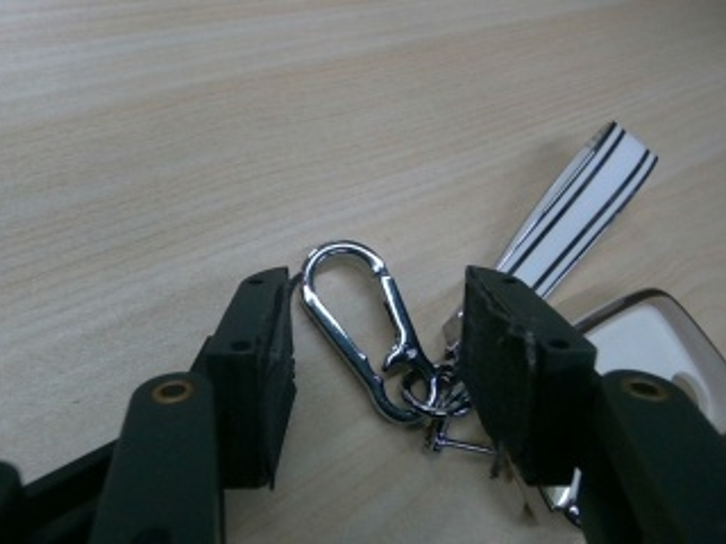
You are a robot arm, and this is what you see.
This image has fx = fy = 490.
> Locate the white key fob with one point.
(x=672, y=350)
> Give a pixel on the white striped strap, and its distance along the optical axis in mm.
(x=586, y=209), 137 millimeters
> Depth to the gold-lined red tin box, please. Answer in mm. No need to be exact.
can't see any gold-lined red tin box
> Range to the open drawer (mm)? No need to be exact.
not found
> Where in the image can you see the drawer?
can't see any drawer
> Estimate depth: the surface at (x=121, y=193). Answer in mm. No need to be exact.
roughly 112 millimeters
